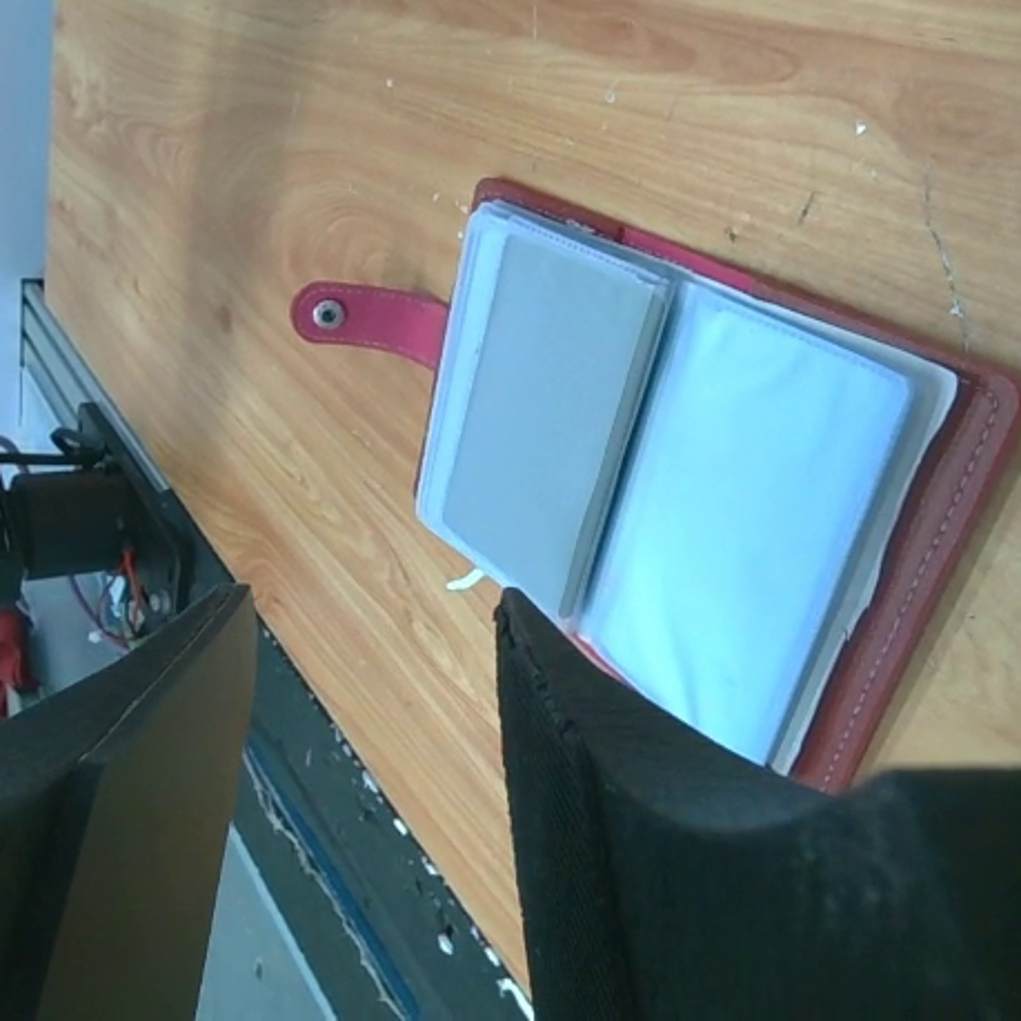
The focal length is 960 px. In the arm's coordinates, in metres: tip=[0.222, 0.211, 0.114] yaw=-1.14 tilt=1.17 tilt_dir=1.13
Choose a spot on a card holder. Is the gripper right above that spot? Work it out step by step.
Card holder: pixel (926, 543)
Where the gripper would land: (740, 556)
Offset right in the picture ≈ 0.036 m
Offset up in the picture ≈ 0.007 m
Picture right, in the arm's axes = (cos(yaw), sin(yaw)) = (cos(-1.14), sin(-1.14)) = (0.418, -0.909)
Picture up, in the arm's axes = (-sin(yaw), cos(yaw)) = (0.909, 0.418)
Move = offset right × picture right + offset up × picture up = 0.036 × (0.418, -0.909) + 0.007 × (0.909, 0.418) = (0.021, -0.030) m
Target = tip + move = (0.222, 0.211) + (0.021, -0.030) = (0.243, 0.181) m
Length of the move = √(0.021² + (-0.030)²) = 0.037 m
Lined up (within 0.02 m)? 0.037 ≥ 0.02, so no
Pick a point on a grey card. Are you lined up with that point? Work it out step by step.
Grey card: pixel (550, 410)
Where the gripper would land: (740, 556)
Offset right in the picture ≈ -0.054 m
Offset up in the picture ≈ 0.029 m
Picture right, in the arm's axes = (cos(yaw), sin(yaw)) = (cos(-1.14), sin(-1.14)) = (0.418, -0.909)
Picture up, in the arm's axes = (-sin(yaw), cos(yaw)) = (0.909, 0.418)
Move = offset right × picture right + offset up × picture up = -0.054 × (0.418, -0.909) + 0.029 × (0.909, 0.418) = (0.004, 0.061) m
Target = tip + move = (0.222, 0.211) + (0.004, 0.061) = (0.226, 0.272) m
Length of the move = √(0.004² + 0.061²) = 0.061 m
Lined up (within 0.02 m)? 0.061 ≥ 0.02, so no
